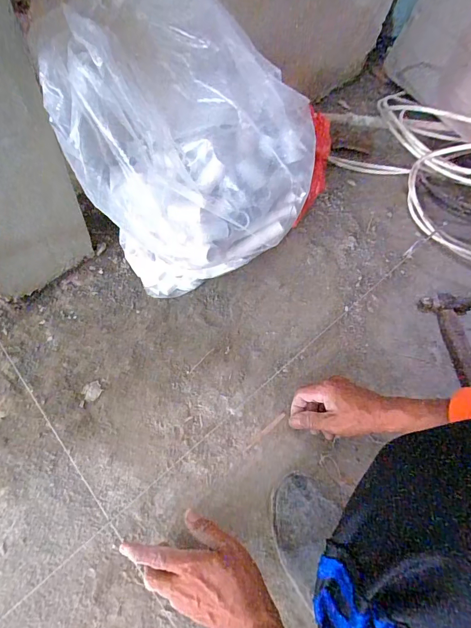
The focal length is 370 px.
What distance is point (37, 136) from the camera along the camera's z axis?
400 mm

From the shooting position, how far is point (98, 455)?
1.675ft

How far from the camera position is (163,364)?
22.97 inches

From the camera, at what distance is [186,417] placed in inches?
21.77

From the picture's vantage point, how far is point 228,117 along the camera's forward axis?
0.435m

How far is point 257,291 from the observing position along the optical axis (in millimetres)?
671

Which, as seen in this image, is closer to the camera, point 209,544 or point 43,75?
point 43,75

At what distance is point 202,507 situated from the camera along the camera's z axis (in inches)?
20.19

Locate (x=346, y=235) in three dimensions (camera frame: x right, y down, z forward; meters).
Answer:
(0.211, -0.151, 0.756)

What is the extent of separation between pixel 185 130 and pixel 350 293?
41.0 centimetres

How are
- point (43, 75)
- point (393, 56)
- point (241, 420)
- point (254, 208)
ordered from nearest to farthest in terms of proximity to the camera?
1. point (43, 75)
2. point (254, 208)
3. point (241, 420)
4. point (393, 56)

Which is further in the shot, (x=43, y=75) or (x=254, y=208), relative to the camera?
(x=254, y=208)

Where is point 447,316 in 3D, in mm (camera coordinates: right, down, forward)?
(368, 5, 701)

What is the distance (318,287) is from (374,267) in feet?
0.407

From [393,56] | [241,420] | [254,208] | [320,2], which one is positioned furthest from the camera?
[393,56]

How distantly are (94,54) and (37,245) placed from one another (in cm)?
26.7

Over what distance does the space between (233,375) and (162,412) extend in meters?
0.122

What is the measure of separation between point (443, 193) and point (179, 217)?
0.626 m

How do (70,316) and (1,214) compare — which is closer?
(1,214)

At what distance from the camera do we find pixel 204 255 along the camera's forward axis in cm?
47.7

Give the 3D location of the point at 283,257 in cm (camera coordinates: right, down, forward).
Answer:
(8.6, -10.3, 70.8)

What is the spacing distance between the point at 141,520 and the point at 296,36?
3.112ft

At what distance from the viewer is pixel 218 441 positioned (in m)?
0.547
